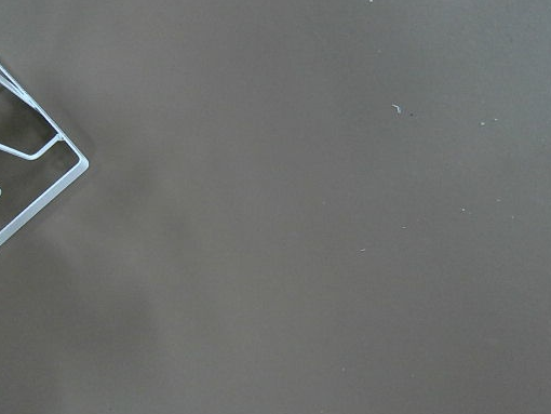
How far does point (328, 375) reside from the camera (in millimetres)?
339

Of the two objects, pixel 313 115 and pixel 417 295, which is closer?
pixel 417 295

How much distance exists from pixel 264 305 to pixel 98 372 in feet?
0.402

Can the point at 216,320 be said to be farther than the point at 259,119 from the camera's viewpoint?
No

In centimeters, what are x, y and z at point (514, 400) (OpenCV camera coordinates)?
(15.7, 12.7, 33.6)

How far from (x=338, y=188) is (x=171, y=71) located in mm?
153

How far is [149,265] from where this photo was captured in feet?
1.155

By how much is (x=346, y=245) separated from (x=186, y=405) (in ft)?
0.505

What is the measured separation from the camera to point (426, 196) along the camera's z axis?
359 millimetres

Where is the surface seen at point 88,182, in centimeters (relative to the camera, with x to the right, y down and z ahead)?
(-13.7, -1.8, 36.3)

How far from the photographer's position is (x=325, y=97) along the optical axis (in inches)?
14.64

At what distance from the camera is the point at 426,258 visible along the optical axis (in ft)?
1.154

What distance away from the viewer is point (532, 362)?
340 millimetres

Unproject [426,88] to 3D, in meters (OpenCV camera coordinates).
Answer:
(0.110, -0.087, 0.373)

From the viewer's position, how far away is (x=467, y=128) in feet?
1.204

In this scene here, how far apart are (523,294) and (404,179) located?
0.110 meters

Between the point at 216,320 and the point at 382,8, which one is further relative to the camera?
the point at 382,8

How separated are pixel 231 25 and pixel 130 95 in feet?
0.308

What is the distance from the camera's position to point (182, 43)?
1.247 ft

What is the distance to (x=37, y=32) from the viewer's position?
0.382m

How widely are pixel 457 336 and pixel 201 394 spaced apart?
0.176 metres
